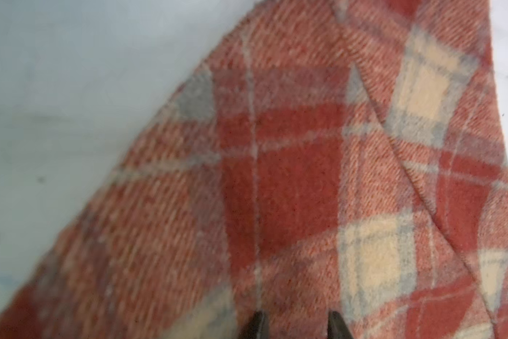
end effector move to the plaid cloth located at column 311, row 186 (L/R, U/D, F/B) = 1 cm to the right; 4 cm up; 3 cm forward
